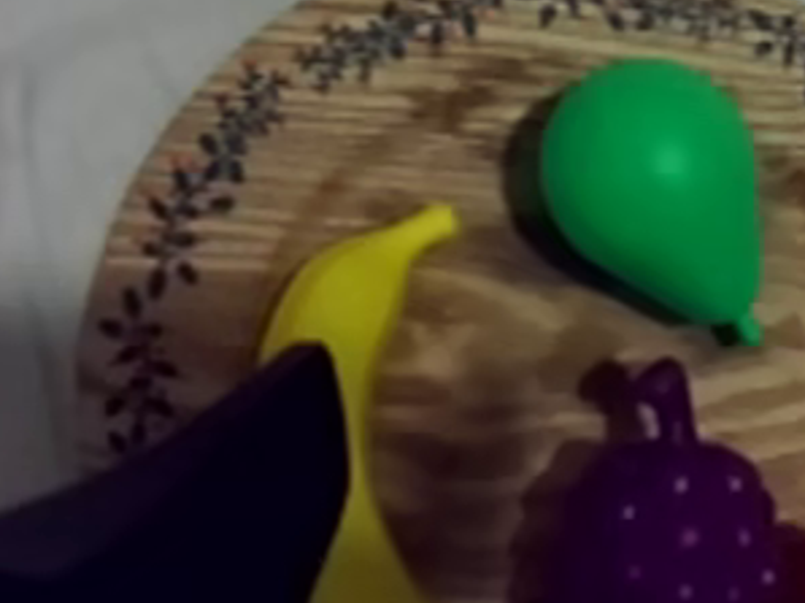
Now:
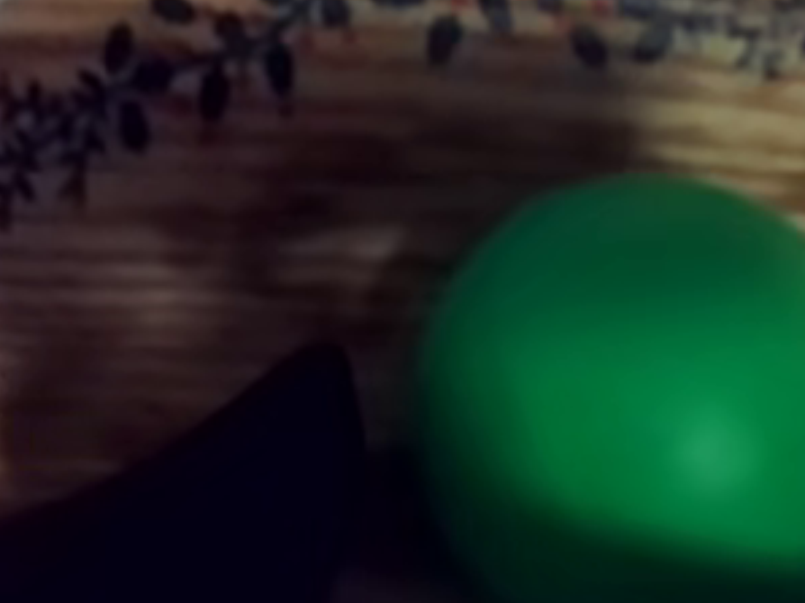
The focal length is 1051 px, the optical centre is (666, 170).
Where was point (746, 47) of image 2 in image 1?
[691, 24]
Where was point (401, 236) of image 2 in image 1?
[524, 109]
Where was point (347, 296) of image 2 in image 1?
[497, 136]
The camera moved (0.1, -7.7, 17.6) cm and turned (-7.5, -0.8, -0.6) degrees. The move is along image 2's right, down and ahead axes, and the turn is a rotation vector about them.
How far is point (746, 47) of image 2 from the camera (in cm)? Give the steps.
Match in image 1: (691, 24)
Lens distortion: small
With the camera's turn undone = (691, 24) rotated by (7.5, 0.8, 0.6) degrees = (709, -119)
Parallax in y = -119 - 47 = -166 px
Pixels from centre = -119 - 170 = -289 px
Depth = (focal length * move down - pixels from centre * move ahead) / parallax = (1051 * (-7.7) - (-289) * 17.6) / (-166) = (-8092.7 - (-5086.4)) / (-166) = -3006.3 / (-166) = 18.1 cm
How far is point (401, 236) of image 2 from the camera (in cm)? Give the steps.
Match in image 1: (524, 109)
Lens distortion: small
With the camera's turn undone = (524, 109) rotated by (7.5, 0.8, 0.6) degrees = (538, -32)
Parallax in y = -32 - 236 = -268 px
Pixels from centre = -32 - 170 = -202 px
Depth = (focal length * move down - pixels from centre * move ahead) / parallax = (1051 * (-7.7) - (-202) * 17.6) / (-268) = (-8092.7 - (-3555.2)) / (-268) = -4537.5 / (-268) = 16.9 cm
